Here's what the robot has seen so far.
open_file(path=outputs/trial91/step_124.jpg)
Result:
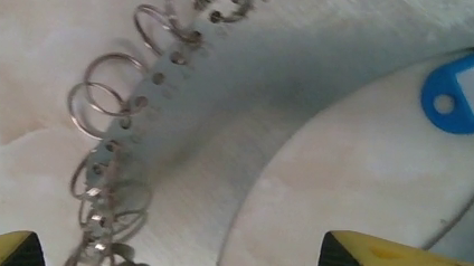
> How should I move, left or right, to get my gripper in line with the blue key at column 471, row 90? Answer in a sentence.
Pretty sure it's right.
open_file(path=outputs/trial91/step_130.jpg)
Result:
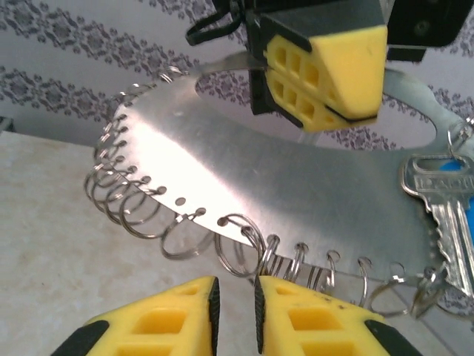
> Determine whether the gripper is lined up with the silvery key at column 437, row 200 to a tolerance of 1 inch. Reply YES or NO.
NO
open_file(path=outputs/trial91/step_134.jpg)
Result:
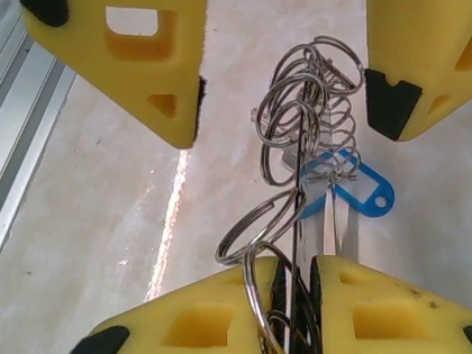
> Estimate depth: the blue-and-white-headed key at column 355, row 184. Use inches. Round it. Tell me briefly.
Close to 9 inches.
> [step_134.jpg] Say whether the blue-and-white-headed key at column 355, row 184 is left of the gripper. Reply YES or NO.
NO
